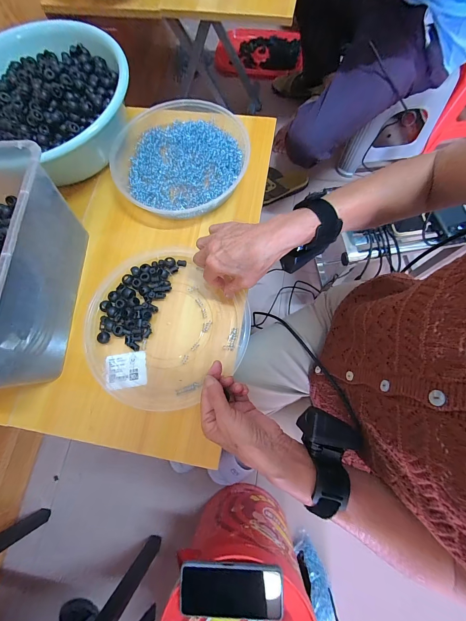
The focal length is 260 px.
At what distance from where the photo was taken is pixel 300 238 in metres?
0.291

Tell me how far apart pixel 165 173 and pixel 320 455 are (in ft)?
1.575

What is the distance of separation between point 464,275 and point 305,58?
49.92 inches

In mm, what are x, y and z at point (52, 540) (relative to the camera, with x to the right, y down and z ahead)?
(-504, 643, 704)

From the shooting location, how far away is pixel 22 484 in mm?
763

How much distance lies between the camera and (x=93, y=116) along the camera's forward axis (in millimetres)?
415

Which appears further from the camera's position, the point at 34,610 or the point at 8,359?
the point at 34,610

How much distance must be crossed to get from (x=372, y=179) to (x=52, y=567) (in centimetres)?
115.4

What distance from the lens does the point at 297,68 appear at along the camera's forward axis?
44.41 inches

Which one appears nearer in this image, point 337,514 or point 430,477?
point 430,477

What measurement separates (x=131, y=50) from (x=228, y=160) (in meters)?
1.147

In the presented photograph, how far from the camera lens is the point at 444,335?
18.9cm

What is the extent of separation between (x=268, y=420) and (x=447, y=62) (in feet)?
3.247

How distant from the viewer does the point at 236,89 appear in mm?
1074

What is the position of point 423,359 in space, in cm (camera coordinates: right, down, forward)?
(15.3, 4.0, 20.6)

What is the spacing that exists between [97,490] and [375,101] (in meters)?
1.393

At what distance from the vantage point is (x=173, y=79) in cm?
125.0

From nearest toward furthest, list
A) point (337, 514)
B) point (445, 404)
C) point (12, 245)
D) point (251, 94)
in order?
point (445, 404) → point (337, 514) → point (12, 245) → point (251, 94)

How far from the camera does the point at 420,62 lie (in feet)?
2.202

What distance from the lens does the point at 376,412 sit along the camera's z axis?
0.865 feet

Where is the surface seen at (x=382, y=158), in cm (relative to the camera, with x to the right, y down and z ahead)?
(54.1, -54.9, 94.9)

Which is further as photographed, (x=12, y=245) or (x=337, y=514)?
(x=12, y=245)

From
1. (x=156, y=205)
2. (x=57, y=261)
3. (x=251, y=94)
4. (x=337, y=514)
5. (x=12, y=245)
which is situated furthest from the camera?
(x=251, y=94)
